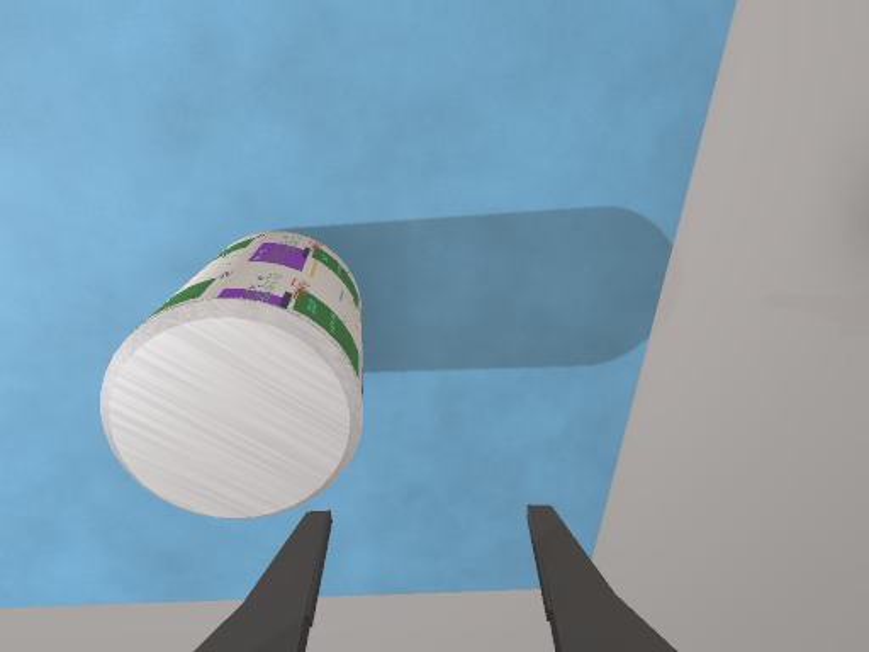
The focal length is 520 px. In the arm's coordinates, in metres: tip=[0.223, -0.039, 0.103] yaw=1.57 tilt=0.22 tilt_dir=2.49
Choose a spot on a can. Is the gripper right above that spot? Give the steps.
Can: at (243, 382)
Where the gripper would land: (392, 314)
Offset right in the picture ≈ -0.047 m
Offset up in the picture ≈ 0.022 m (as if seen from straight overhead; perspective puts the point's pixel below the landing spot)
Picture right, in the arm's axes = (cos(yaw), sin(yaw)) = (cos(1.57), sin(1.57)) = (0.001, 1.000)
Picture up, in the arm's axes = (-sin(yaw), cos(yaw)) = (-1.000, 0.001)
Move = offset right × picture right + offset up × picture up = -0.047 × (0.001, 1.000) + 0.022 × (-1.000, 0.001) = (-0.022, -0.047) m
Target = tip + move = (0.223, -0.039) + (-0.022, -0.047) = (0.201, -0.086) m
Distance to move = √((-0.022)² + (-0.047)²) = 0.052 m
Lined up (within 0.02 m)? 0.052 ≥ 0.02, so no
